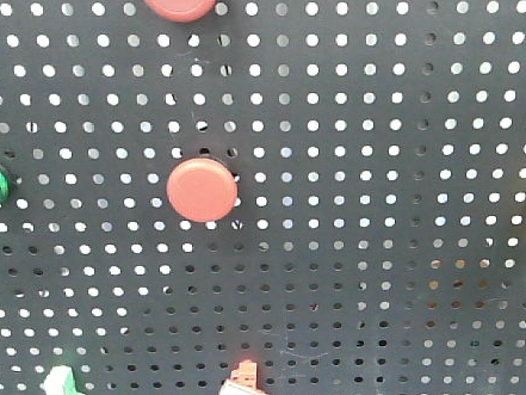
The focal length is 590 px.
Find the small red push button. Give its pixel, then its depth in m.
(200, 190), 0.326 m
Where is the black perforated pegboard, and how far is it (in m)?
(373, 227), 0.366 m
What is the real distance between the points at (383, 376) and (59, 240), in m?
0.236
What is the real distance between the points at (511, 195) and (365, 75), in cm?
11.7
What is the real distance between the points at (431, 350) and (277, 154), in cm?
17.7
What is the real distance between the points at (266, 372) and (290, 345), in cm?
2.9
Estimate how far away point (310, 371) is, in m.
0.417
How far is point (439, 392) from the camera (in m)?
0.427
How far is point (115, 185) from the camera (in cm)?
34.8
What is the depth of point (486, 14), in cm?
31.3
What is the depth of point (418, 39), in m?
0.317
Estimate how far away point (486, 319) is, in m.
0.399
